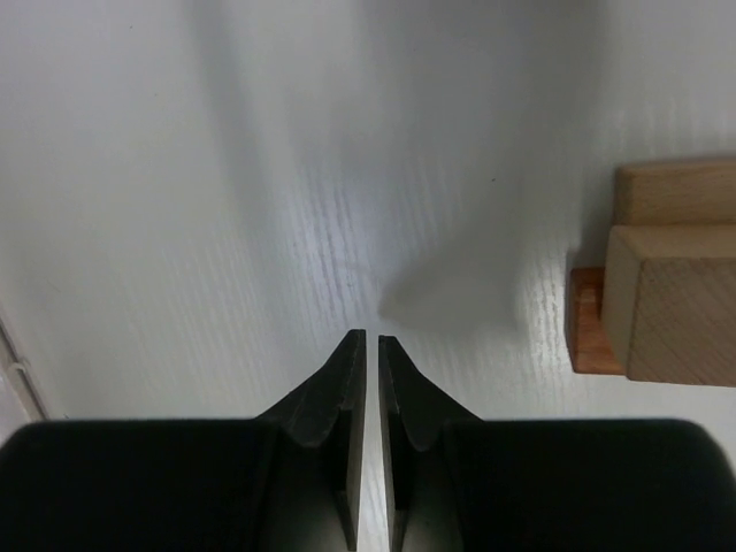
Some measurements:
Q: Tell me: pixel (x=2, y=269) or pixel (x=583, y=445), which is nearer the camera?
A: pixel (x=583, y=445)
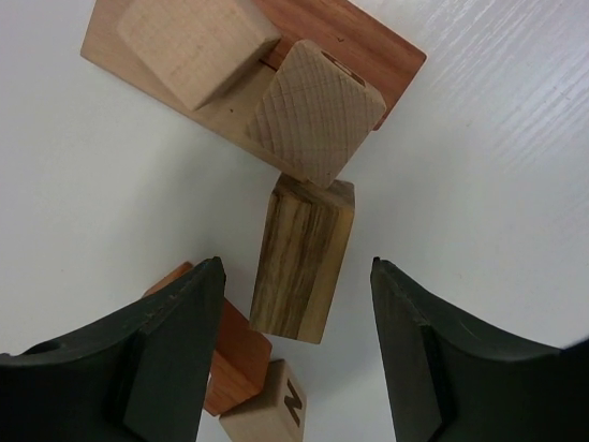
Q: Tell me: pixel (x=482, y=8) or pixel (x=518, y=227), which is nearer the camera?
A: pixel (x=482, y=8)
